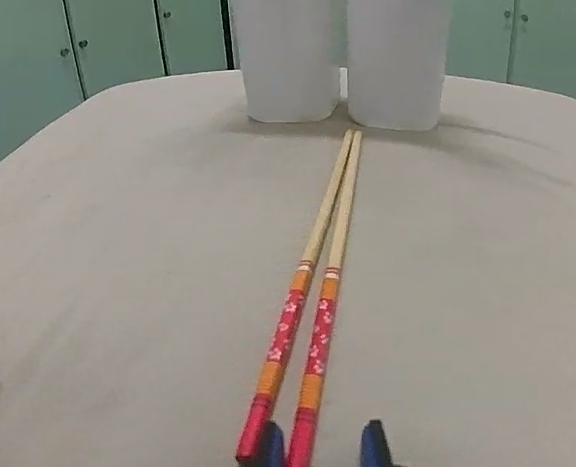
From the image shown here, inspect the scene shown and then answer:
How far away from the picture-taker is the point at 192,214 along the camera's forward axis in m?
0.23

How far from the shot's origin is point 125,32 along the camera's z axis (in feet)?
5.21

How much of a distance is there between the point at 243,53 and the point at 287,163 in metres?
0.10

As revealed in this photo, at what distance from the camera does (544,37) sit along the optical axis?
138.7 cm

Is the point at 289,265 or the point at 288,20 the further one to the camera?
the point at 288,20

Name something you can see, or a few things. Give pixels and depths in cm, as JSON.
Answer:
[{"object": "beige table", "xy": [547, 299], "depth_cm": 16.2}]

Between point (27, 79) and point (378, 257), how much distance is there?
1.52 m

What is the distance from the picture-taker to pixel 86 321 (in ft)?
0.57

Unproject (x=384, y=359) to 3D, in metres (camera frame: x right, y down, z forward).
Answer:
(0.031, 0.040, 0.145)

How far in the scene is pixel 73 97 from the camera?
1.46m

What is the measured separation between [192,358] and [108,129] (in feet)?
0.95

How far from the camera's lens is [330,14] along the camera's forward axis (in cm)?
28.2

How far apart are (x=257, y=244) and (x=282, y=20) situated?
168mm

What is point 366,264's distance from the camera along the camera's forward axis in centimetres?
18.7

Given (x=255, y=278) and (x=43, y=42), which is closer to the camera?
(x=255, y=278)

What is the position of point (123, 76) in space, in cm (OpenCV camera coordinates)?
(-62.9, -62.5, 164.2)

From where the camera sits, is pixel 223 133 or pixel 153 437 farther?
pixel 223 133

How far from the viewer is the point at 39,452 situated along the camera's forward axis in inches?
4.82
